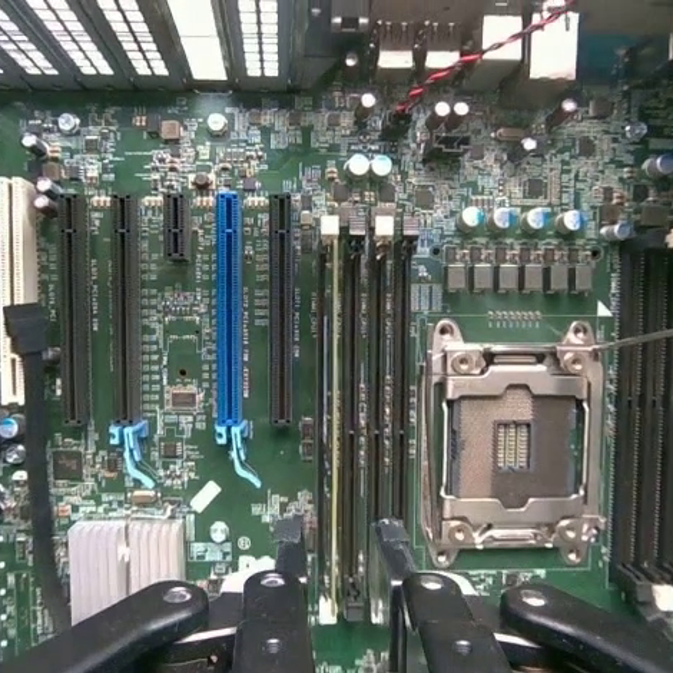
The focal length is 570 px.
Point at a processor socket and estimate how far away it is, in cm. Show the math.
Location: (511, 414)
Edge pixels: (511, 345), (511, 547)
Apparent size = 547 - 345 = 202 px
True size ≈ 8.4 cm
Depth = focal length · true size / apparent size = 570 · 8.4 / 202 = 23.7 cm
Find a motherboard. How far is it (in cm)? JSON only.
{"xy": [337, 315], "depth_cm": 22.7}
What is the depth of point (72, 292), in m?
0.219
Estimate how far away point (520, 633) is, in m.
0.092
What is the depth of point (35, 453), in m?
0.218
